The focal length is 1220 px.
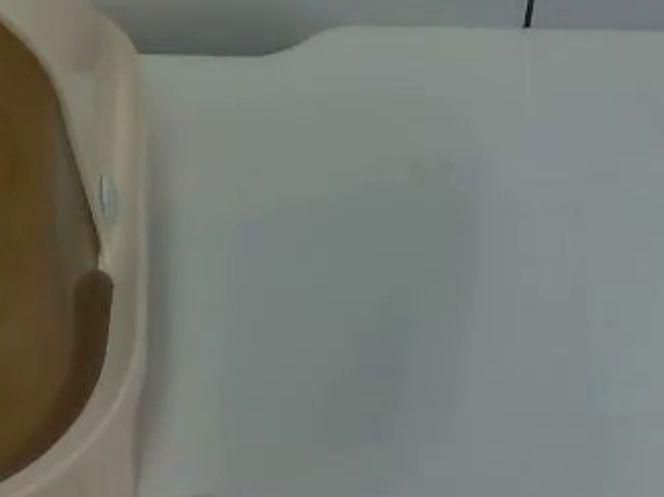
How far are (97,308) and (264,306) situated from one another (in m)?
0.17

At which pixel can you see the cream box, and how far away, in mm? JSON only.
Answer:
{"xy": [127, 341], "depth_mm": 428}

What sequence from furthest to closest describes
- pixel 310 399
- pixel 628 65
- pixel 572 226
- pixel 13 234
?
1. pixel 628 65
2. pixel 572 226
3. pixel 310 399
4. pixel 13 234

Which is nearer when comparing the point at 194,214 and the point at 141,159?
the point at 141,159

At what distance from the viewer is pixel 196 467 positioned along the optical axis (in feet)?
1.79

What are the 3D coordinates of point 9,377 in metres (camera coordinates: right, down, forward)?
(-0.104, 0.042, 0.392)

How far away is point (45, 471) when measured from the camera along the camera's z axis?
0.40 m

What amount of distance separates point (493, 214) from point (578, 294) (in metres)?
0.06

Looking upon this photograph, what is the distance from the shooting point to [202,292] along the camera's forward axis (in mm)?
603

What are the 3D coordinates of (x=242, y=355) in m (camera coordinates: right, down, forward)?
(-0.043, 0.051, 0.581)

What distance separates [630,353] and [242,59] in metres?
0.28

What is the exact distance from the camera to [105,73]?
18.78 inches

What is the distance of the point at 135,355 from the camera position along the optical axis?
0.43 meters

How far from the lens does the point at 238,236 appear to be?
2.050 feet

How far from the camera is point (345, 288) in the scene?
605 mm

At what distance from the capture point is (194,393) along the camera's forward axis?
568 mm

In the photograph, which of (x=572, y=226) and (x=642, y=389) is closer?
(x=642, y=389)

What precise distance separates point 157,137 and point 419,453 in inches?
9.23
